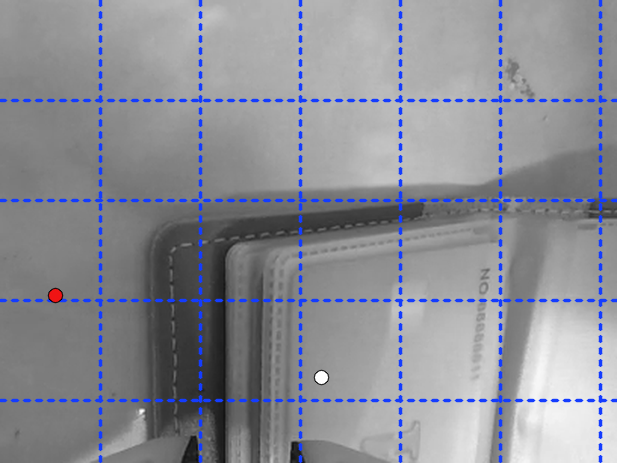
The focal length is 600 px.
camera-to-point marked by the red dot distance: 8.8 cm.
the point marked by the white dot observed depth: 10.4 cm.
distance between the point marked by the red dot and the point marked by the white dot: 4.7 cm.
